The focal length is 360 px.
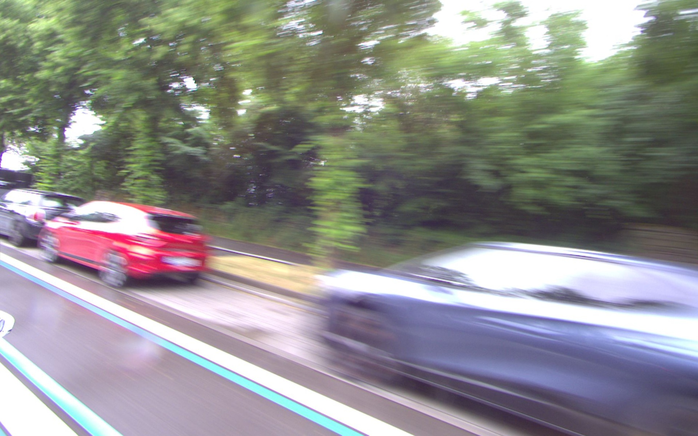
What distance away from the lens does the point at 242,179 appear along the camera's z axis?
775 inches

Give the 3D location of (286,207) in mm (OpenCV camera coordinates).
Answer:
(-3080, -928, 17144)

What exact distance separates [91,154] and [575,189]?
1084 inches

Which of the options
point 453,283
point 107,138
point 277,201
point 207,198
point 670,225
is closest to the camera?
point 453,283

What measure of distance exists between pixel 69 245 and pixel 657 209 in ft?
46.3

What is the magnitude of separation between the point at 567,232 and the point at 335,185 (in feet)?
27.9

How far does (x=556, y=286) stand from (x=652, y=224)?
10.3 m

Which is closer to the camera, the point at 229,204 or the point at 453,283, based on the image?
the point at 453,283

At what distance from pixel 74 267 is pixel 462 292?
792 centimetres

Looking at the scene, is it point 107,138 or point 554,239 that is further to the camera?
point 107,138

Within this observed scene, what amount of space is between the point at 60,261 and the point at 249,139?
35.6ft

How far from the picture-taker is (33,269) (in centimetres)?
665

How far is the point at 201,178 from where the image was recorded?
18080 millimetres

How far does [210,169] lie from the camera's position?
1902 cm

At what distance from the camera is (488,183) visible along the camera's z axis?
1063 cm

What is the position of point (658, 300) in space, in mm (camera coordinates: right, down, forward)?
(2953, 671, 3440)

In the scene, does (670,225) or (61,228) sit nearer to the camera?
(61,228)

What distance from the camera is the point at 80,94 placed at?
17463 mm

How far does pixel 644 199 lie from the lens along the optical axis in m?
11.4

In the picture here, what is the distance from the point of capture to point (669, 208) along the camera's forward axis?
9.28m

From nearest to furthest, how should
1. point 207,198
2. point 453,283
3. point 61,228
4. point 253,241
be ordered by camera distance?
point 453,283 < point 61,228 < point 253,241 < point 207,198

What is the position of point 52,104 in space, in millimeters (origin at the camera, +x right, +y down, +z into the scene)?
(-13092, -5191, 15751)

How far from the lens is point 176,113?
40.6ft
